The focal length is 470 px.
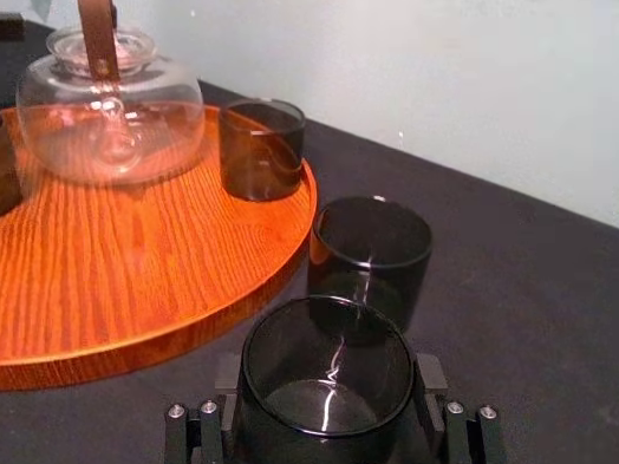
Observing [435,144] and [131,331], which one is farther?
[435,144]

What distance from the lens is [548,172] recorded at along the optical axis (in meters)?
0.407

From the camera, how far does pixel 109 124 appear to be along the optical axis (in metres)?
0.329

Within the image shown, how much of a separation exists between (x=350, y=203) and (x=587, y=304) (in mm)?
173

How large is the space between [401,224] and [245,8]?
0.365 metres

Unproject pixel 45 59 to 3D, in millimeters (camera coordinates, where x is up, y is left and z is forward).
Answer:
(134, 205, 359)

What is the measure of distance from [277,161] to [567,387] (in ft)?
0.767

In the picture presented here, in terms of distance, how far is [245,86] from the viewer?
567 mm

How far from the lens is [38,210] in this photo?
1.094 feet

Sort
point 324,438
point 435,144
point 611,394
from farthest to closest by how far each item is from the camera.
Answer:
point 435,144 → point 611,394 → point 324,438

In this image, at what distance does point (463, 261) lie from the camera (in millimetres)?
330

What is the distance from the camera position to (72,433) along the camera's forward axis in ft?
0.670

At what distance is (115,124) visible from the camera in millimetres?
330

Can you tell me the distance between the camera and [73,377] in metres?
0.221

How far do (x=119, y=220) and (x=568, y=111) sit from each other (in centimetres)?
36.2

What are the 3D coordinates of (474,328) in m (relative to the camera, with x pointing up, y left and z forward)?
(-0.058, -0.099, 0.277)

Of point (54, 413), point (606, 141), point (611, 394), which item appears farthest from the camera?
point (606, 141)

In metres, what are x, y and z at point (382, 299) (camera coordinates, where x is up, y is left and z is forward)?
(-0.034, -0.037, 0.238)

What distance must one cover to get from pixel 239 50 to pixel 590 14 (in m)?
0.361

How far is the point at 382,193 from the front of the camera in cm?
40.0

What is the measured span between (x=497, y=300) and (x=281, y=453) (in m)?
0.193

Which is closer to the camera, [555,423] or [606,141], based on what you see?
[555,423]
